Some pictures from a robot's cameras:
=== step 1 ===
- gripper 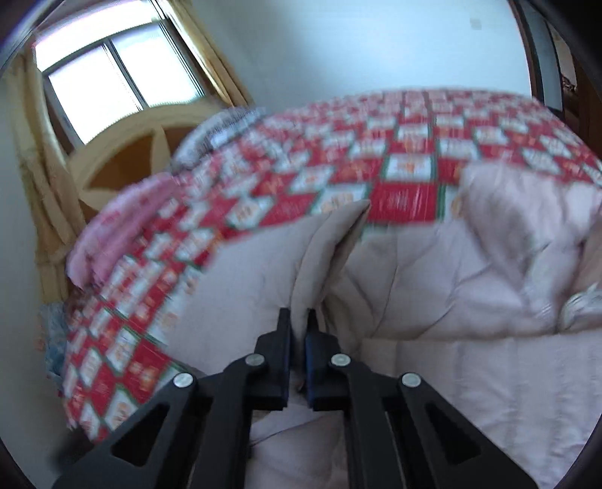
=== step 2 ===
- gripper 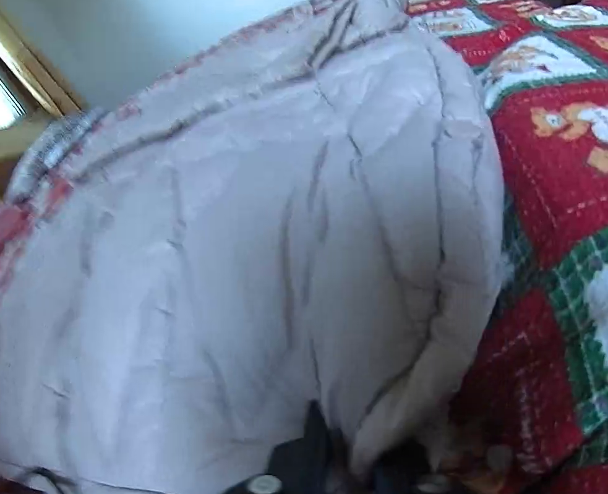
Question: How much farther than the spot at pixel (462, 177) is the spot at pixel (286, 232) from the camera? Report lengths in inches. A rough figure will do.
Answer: 1 inch.

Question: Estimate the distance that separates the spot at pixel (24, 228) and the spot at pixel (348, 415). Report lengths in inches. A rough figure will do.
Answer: 42 inches.

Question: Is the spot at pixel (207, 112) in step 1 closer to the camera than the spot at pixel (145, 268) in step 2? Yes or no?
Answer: No.

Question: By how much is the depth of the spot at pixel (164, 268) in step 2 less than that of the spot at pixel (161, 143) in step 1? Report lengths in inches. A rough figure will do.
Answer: 35 inches.

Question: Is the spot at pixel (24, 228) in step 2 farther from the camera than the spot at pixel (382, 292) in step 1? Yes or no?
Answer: Yes.

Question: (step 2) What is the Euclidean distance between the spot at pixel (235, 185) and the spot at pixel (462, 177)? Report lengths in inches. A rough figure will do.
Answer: 4 inches.

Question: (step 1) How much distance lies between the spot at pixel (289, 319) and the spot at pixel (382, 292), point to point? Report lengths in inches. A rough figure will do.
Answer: 4 inches.

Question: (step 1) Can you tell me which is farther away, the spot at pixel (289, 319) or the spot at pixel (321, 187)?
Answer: The spot at pixel (321, 187).

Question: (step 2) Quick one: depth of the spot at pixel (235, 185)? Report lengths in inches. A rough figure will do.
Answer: 7 inches.

